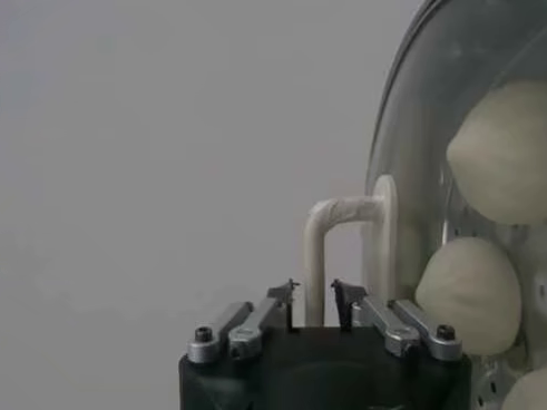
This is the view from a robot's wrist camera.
[INFO] depth reading for point (171, 265): 506mm.
[INFO] depth at point (67, 293): 481mm.
[INFO] nearer to lens (point (13, 379) / point (448, 22)): Point (448, 22).
[INFO] camera depth of point (452, 188): 282mm.
[INFO] point (79, 184) depth from viewpoint: 505mm.
[INFO] 3D distance between point (71, 365) and point (452, 188): 485mm.
[INFO] straight-line distance point (13, 379) to point (79, 184): 250mm.
